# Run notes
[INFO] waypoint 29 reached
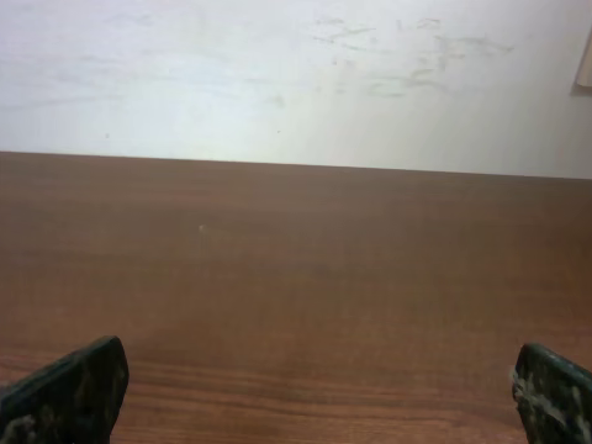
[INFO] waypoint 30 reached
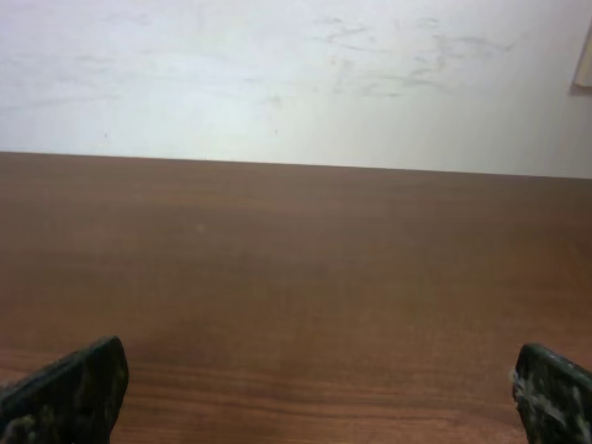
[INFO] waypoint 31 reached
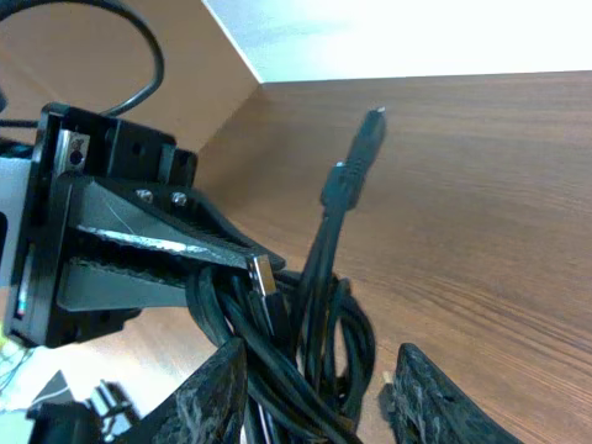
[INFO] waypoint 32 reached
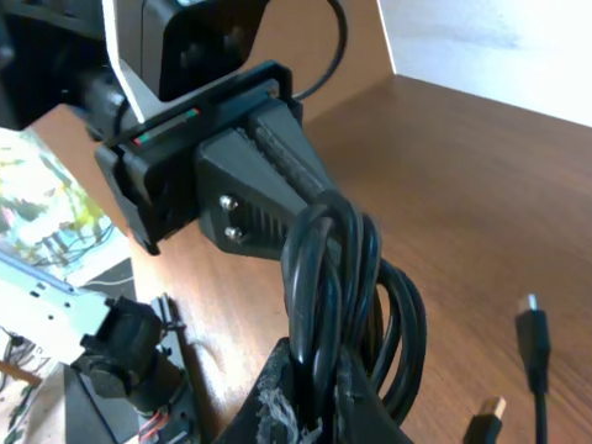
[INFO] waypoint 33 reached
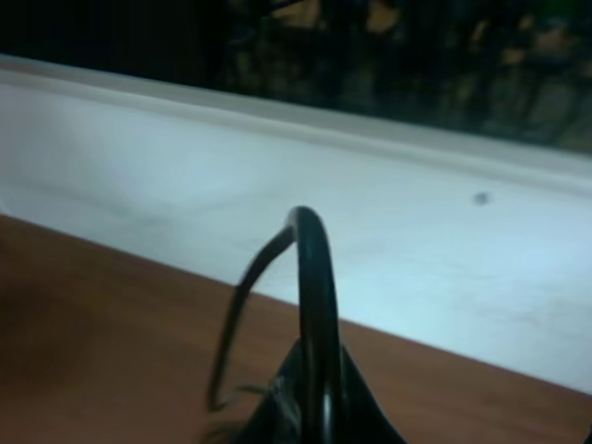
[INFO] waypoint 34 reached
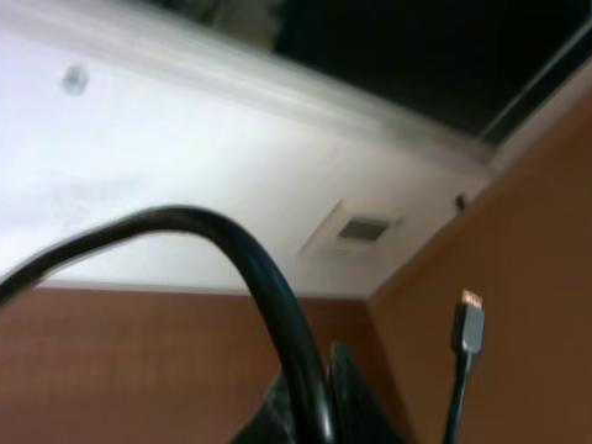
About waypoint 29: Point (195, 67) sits 57 cm from the camera.
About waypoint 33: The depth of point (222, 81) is 64 cm.
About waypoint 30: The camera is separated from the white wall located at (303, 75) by 56 cm.
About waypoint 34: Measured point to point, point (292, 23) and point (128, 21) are 16 cm apart.
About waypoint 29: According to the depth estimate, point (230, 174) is 59 cm from the camera.
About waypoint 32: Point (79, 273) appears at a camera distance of 258 cm.
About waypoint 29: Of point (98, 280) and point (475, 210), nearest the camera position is point (98, 280).
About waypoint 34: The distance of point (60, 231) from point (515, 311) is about 63 cm.
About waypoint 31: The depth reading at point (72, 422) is 42 cm.
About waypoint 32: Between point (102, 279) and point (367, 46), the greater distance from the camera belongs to point (102, 279).
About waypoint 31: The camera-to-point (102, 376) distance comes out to 68 cm.
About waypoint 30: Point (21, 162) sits 63 cm from the camera.
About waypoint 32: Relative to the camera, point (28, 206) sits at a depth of 241 cm.
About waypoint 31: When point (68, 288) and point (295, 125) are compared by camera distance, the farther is point (295, 125).
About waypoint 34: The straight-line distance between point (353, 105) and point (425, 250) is 36 cm.
